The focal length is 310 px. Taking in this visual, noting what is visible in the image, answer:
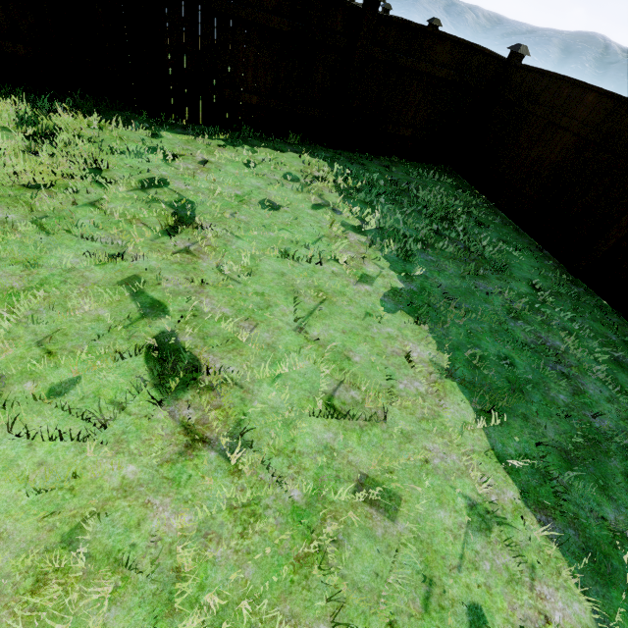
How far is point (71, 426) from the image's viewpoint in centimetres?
182

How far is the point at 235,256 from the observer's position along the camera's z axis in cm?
322

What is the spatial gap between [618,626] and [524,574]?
58 centimetres

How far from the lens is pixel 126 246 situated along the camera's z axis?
2932mm

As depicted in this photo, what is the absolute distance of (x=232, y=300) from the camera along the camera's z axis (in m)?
2.79

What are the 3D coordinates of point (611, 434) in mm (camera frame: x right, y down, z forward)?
(2543, 1027, 2682)

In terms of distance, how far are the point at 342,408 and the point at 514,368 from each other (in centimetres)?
193

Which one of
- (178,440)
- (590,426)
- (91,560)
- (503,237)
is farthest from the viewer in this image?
(503,237)

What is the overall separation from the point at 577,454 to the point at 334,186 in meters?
4.38

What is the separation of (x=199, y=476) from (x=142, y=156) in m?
4.15

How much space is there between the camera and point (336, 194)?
189 inches

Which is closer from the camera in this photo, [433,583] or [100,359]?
[433,583]

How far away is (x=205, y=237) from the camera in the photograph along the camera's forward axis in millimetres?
3309

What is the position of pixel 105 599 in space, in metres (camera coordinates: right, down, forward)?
(-0.93, 1.27, 1.40)

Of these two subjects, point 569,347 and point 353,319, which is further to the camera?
point 569,347

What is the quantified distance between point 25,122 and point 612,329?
25.7ft

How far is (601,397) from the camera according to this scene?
311 cm

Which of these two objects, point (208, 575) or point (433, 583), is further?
point (433, 583)

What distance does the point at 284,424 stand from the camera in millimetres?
2139

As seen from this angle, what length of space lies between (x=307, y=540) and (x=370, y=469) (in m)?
0.58

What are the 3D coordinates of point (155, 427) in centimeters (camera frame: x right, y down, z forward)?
(-97, 70, 193)

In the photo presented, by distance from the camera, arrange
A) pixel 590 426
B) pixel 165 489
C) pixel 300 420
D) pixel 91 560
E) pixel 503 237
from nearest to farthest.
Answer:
pixel 91 560 → pixel 165 489 → pixel 300 420 → pixel 590 426 → pixel 503 237

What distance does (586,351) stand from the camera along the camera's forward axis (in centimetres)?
358
